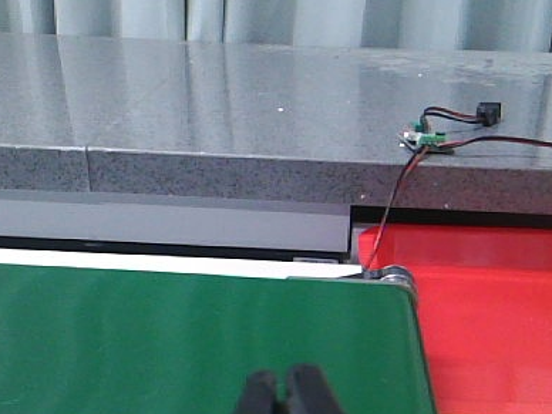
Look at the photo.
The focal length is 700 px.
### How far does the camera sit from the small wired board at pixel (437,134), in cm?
Somewhere near 58.9 centimeters.

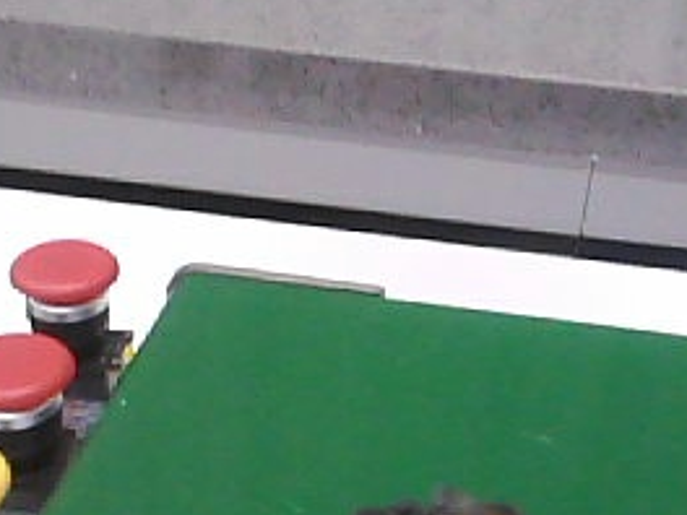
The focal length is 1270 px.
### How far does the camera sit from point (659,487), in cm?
Somewhere near 37.8 centimeters.

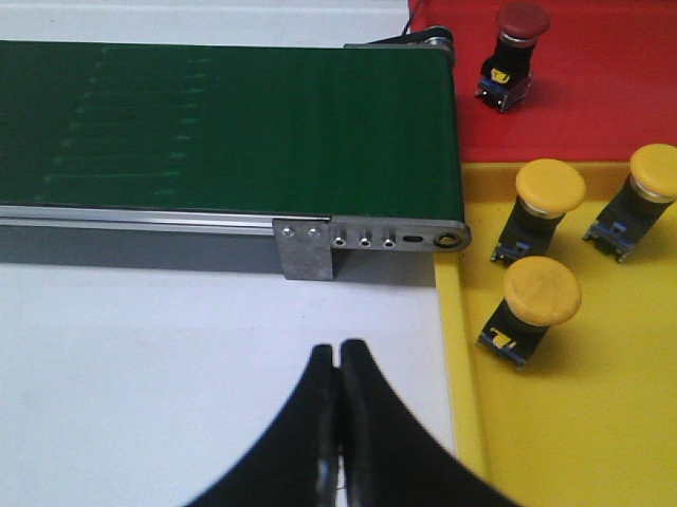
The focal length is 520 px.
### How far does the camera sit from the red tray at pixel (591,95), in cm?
Somewhere near 44.2 centimeters.

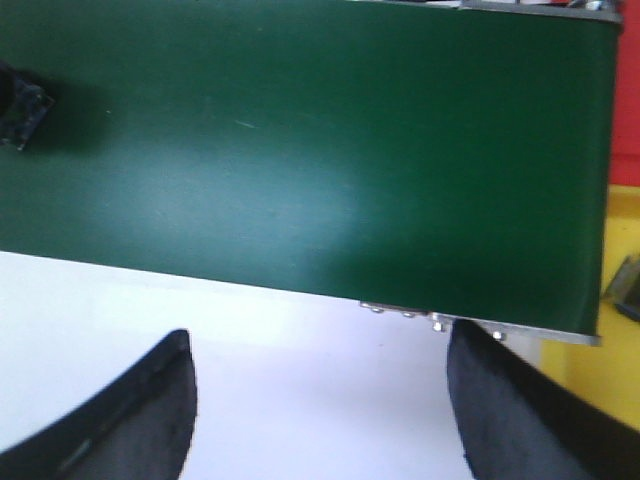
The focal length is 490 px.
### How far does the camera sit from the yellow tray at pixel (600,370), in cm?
Somewhere near 29.5 centimeters.

